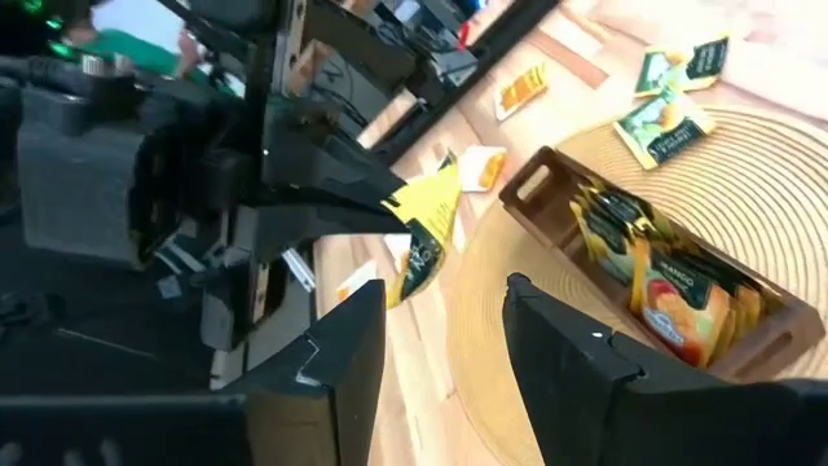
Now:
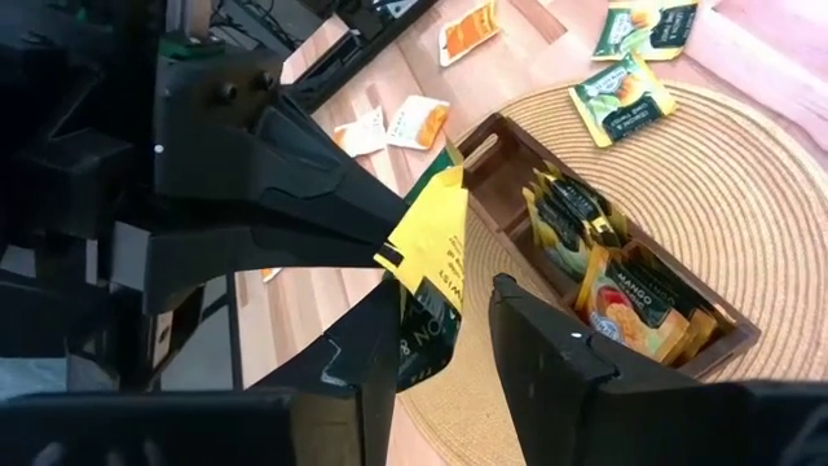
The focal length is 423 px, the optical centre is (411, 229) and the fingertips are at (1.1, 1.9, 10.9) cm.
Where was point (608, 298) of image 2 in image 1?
[657, 290]
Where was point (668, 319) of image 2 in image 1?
[712, 296]
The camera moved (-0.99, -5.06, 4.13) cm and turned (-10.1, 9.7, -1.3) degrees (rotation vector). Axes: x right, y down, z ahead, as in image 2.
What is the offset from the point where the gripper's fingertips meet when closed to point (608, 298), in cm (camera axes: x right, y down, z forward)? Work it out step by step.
In image 1: (657, 290)
Lens distortion: small
Without the rotation = (657, 290) rotated by (10.1, -9.7, 1.3) degrees = (567, 217)
Parallax in y = 217 − 298 = -81 px
Pixels from centre = 217 − 229 = -12 px
Depth = (focal length × move down − pixels from centre × move ahead) ÷ parallax = (423 × (-5.06) − (-12) × 4.13) ÷ (-81) = (-2140.38 − (-49.56)) ÷ (-81) = -2090.82 ÷ (-81) = 25.8 cm
Right of the camera = (x − centre x) × depth ÷ focal length = (608 − 411) × 25.8 ÷ 423 = 12.0 cm
Down from the camera = (y − centre y) × depth ÷ focal length = (298 − 229) × 25.8 ÷ 423 = 4.2 cm
Offset = (right, down, depth) − fingertips = (12.0, 4.2, 25.8) − (1.1, 1.9, 10.9) = (10.9, 2.3, 14.9) cm
If I closed now, would that point be between the fingertips? no
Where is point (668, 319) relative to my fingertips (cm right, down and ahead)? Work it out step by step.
In image 1: (712, 296)
Lens distortion: small
Without the rotation = (712, 296) rotated by (10.1, -9.7, 1.3) degrees = (611, 223)
Parallax in y = 223 − 319 = -96 px
Pixels from centre = 223 − 229 = -6 px
Depth = (focal length × move down − pixels from centre × move ahead) ÷ parallax = (423 × (-5.06) − (-6) × 4.13) ÷ (-96) = (-2140.38 − (-24.78)) ÷ (-96) = -2115.6 ÷ (-96) = 22.0 cm
Right of the camera ≈ 13.5 cm
Down from the camera ≈ 4.8 cm
Offset = (right, down, depth) − fingertips = (13.5, 4.8, 22.0) − (1.1, 1.9, 10.9) = (12.4, 2.9, 11.1) cm
If I closed now, would that point be between the fingertips? no
